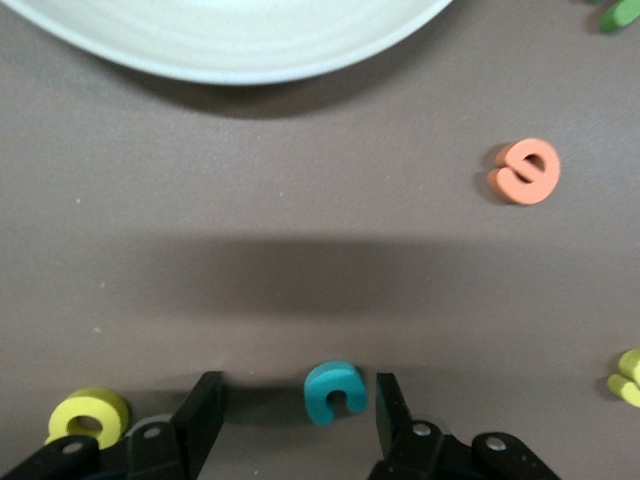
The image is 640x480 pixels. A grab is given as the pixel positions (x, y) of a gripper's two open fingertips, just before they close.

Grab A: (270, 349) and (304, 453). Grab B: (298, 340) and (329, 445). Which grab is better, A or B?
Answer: B

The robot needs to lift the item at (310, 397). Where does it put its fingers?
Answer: [[278, 408], [386, 368]]

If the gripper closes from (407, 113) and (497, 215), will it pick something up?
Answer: No

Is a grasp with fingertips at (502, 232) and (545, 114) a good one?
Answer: Yes

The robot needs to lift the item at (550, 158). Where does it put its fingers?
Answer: [[518, 112], [521, 231]]

